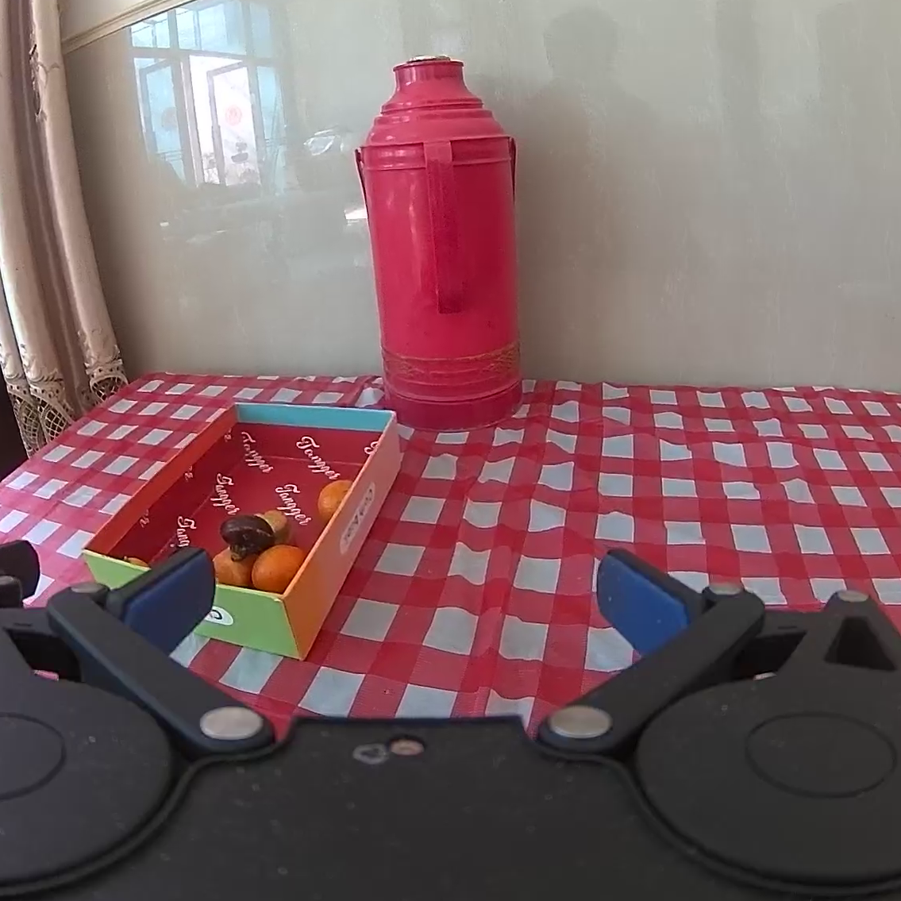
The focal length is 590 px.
Suppose I flip the picture like a mirror. Where does the orange at pixel (279, 564) land relative to the tall red thermos flask: left or right?
Right

Should a centred tool travel towards or away from the right side of the frame to grab the orange at pixel (279, 564)?
Away from

